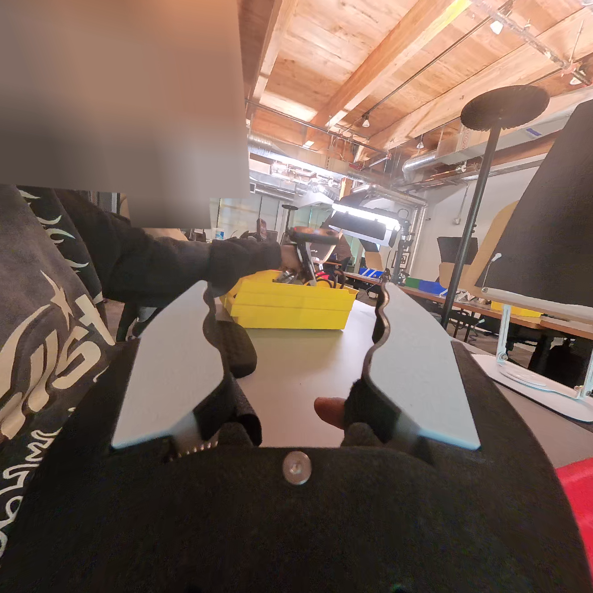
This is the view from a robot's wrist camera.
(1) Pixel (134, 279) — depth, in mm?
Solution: 434
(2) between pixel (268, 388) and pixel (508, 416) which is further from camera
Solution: pixel (268, 388)
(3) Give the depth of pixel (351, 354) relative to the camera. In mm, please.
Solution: 474
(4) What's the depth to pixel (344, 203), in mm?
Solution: 1023
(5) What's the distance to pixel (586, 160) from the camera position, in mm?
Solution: 477
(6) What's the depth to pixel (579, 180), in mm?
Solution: 474
